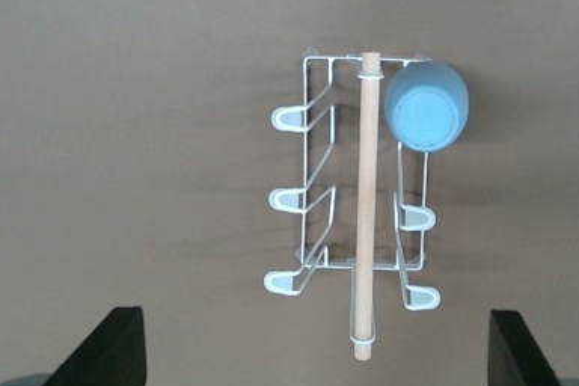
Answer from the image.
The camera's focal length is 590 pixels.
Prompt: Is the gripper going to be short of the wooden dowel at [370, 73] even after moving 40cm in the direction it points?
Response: no

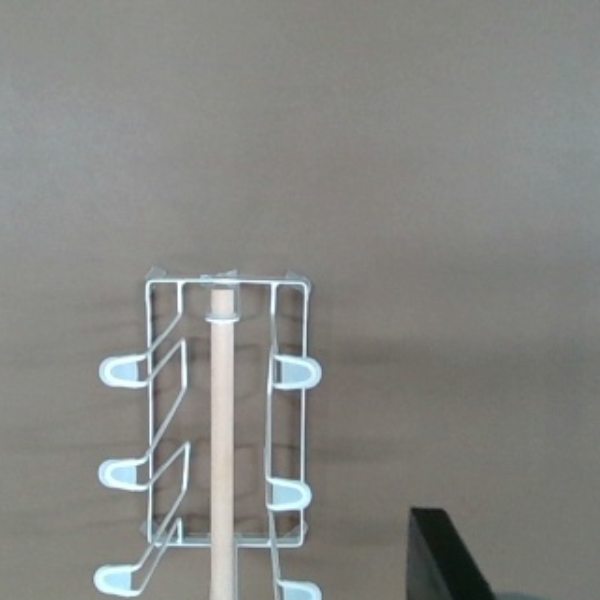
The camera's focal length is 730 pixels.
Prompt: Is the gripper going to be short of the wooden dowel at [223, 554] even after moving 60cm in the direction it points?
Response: no

